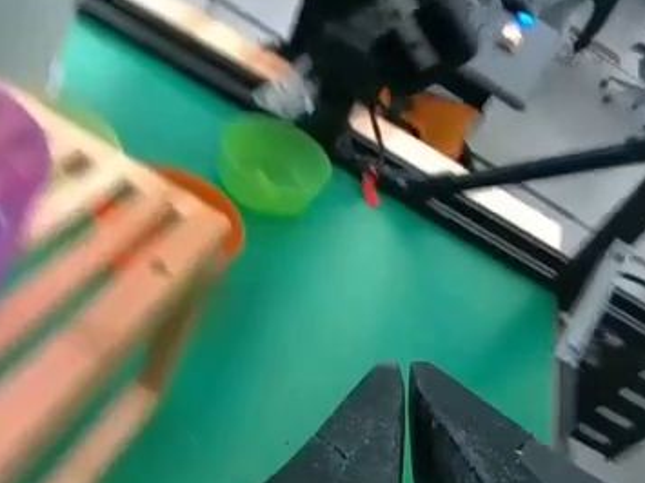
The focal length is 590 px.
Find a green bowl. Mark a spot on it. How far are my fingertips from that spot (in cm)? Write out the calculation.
Where the fingertips would meet: pixel (407, 386), depth: about 11.0 cm
Green bowl: pixel (277, 166), depth: about 66.8 cm
Forward = object depth - fingertip depth = 66.8 - 11.0 = 55.8 cm
Right of the fingertips: about -9.6 cm
Down from the fingertips: about -15.3 cm
Distance = sqrt(forward^2 + right^2 + down^2) = sqrt(55.8^2 + (-9.6)^2 + (-15.3)^2) = 58.7 cm
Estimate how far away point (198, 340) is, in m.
0.49
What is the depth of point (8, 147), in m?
0.28
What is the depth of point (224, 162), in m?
0.61
